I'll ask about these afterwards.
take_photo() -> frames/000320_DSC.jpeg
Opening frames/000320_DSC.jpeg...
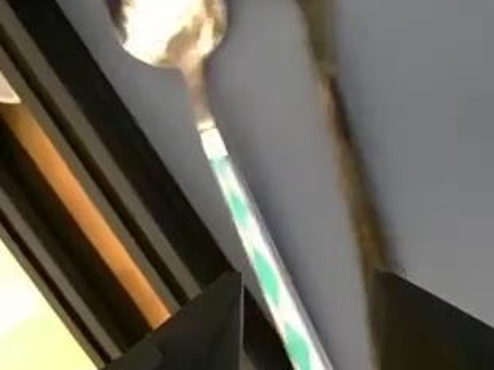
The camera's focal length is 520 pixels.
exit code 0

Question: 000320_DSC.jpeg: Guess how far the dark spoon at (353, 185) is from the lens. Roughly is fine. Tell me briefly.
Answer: Roughly 6 in.

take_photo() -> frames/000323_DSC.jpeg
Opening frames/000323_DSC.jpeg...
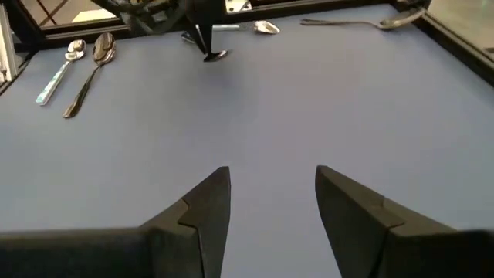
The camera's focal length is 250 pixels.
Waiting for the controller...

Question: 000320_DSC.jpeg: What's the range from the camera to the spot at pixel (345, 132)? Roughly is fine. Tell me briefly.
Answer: Somewhere near 6 in.

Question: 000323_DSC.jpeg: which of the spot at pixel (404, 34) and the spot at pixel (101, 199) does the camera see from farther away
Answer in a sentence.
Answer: The spot at pixel (404, 34) is further away.

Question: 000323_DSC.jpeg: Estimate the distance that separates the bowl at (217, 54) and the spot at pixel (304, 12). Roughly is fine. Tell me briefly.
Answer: roughly 8 in

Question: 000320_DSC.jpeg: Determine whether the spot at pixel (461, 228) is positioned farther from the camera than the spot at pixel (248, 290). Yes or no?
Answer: No.

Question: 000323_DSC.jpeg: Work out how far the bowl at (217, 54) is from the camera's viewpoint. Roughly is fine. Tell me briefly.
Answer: Looks like 17 in.

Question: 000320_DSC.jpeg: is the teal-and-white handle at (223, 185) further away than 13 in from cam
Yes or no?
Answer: No.

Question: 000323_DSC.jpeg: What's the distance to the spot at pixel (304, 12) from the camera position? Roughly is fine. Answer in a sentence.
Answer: It's 20 in away.

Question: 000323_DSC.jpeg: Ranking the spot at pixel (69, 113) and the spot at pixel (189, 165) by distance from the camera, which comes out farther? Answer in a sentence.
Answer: I'd go with the spot at pixel (69, 113).

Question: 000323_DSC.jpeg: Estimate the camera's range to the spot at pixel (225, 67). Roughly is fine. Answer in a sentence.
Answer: It's roughly 16 in from the lens.

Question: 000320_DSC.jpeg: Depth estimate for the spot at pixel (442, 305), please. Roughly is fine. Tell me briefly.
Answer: Roughly 3 in from the viewpoint.

